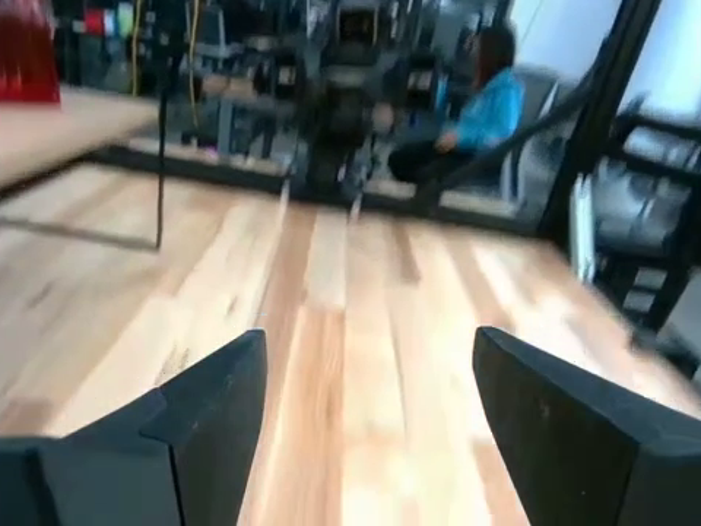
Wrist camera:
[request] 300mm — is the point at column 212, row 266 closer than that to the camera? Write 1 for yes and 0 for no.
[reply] 0
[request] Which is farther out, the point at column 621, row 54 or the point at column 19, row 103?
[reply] the point at column 621, row 54
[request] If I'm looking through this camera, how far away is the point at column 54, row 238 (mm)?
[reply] 468mm
